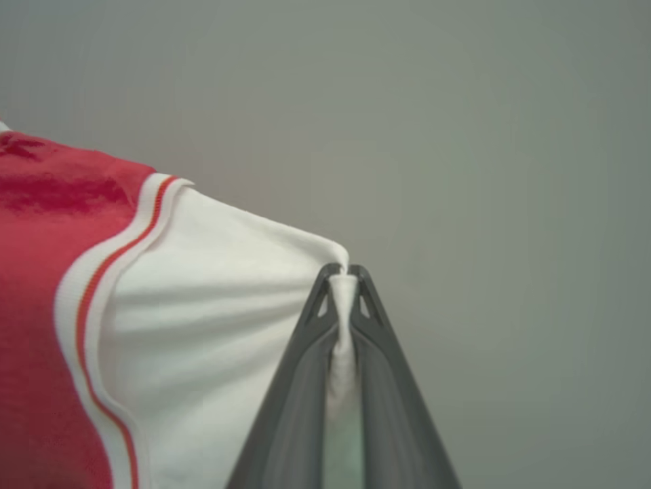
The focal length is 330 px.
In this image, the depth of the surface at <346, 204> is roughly 24.4 cm.
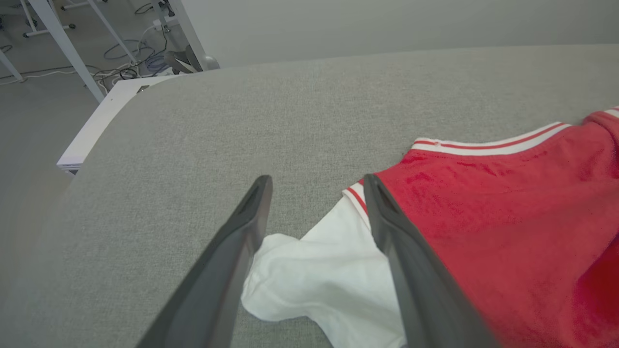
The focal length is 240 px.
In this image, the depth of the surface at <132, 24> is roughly 144.5 cm.
